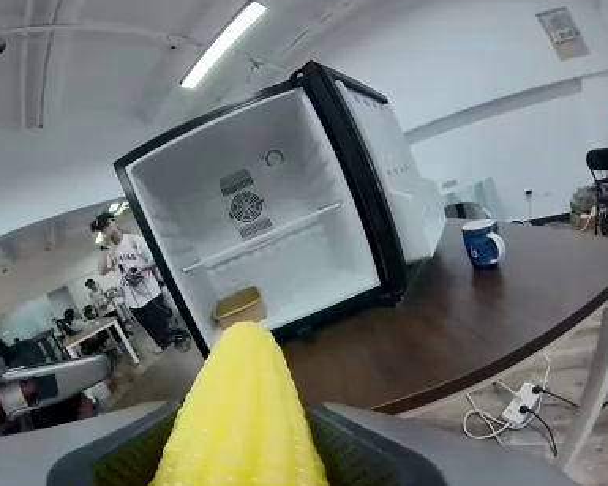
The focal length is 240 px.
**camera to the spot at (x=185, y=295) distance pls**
Somewhere near 424 mm.

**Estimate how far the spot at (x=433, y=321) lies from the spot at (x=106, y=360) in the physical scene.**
Looks like 464 mm.

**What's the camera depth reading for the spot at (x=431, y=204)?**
Its depth is about 689 mm.

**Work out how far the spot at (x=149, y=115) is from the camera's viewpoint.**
The spot at (x=149, y=115) sits about 2881 mm away.

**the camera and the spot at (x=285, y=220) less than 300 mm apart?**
nope

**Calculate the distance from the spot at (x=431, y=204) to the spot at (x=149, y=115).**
My estimate is 3819 mm.

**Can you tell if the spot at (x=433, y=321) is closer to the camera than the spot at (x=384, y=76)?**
yep

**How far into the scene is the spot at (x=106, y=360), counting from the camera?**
Its depth is about 153 mm.

